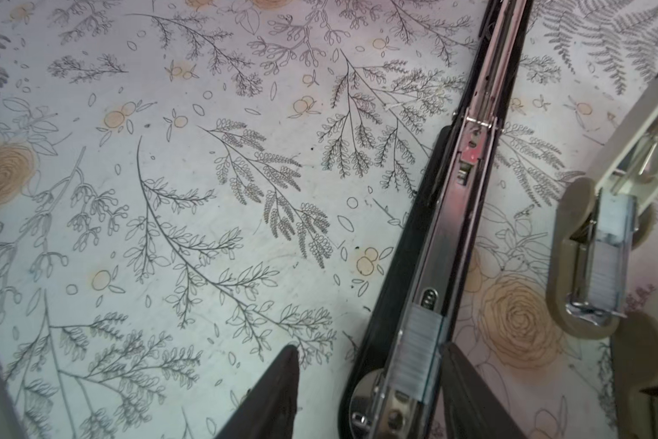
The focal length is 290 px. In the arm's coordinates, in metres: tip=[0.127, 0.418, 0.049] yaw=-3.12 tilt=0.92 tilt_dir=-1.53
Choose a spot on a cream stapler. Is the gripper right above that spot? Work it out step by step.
Cream stapler: pixel (605, 217)
Where the gripper would land: (368, 358)
Gap right in the picture ≈ 0.105 m
Gap up in the picture ≈ 0.052 m
Picture right, in the arm's axes = (cos(yaw), sin(yaw)) = (cos(-3.12), sin(-3.12)) = (-1.000, -0.022)
Picture up, in the arm's axes = (-sin(yaw), cos(yaw)) = (0.022, -1.000)
Move = gap right * picture right + gap up * picture up = 0.105 * (-1.000, -0.022) + 0.052 * (0.022, -1.000) = (-0.104, -0.054) m
New position = tip + move = (0.127, 0.418) + (-0.104, -0.054) = (0.023, 0.364) m
Distance to move = sqrt((-0.104)^2 + (-0.054)^2) = 0.117 m
Lined up (within 0.02 m)? 0.117 >= 0.02, so no
